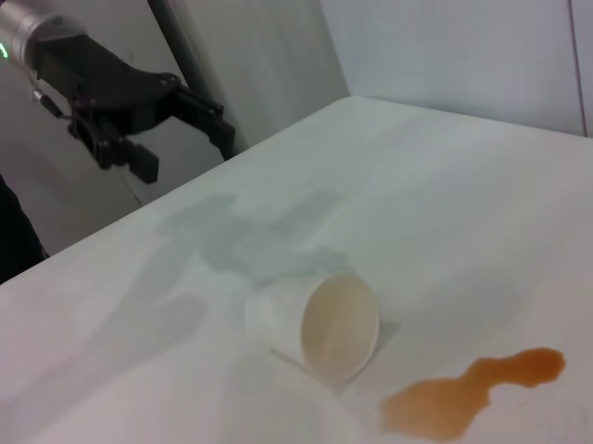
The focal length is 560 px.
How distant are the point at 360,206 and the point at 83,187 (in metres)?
1.633

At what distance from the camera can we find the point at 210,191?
30.95 inches

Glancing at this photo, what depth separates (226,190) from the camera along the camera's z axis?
77.0 cm

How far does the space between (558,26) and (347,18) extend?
366 mm

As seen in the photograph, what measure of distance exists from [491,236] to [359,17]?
43.8 cm

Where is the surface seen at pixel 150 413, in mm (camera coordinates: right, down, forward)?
(-118, 147, 439)

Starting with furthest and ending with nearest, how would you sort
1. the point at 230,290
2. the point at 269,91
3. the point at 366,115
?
the point at 269,91, the point at 366,115, the point at 230,290

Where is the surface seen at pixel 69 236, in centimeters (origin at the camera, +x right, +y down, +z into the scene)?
(-84.9, 4.7, 205.5)

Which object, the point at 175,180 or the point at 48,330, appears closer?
the point at 48,330

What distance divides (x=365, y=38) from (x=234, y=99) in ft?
2.922

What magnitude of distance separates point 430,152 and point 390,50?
7.68 inches

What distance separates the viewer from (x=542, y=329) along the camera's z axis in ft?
1.242

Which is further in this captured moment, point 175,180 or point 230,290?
point 175,180

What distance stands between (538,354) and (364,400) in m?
0.116

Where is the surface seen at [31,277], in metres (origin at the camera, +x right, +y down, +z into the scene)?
(-0.355, 0.070, 0.740)

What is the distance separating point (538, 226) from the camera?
47.2 centimetres

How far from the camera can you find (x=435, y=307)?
16.97 inches

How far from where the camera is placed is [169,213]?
767 mm

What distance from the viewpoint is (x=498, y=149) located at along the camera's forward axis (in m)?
0.608

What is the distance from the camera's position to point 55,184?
6.452 ft

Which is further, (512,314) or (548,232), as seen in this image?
(548,232)

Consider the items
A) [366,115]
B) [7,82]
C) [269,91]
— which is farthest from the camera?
[7,82]

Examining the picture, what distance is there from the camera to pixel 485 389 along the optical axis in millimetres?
353
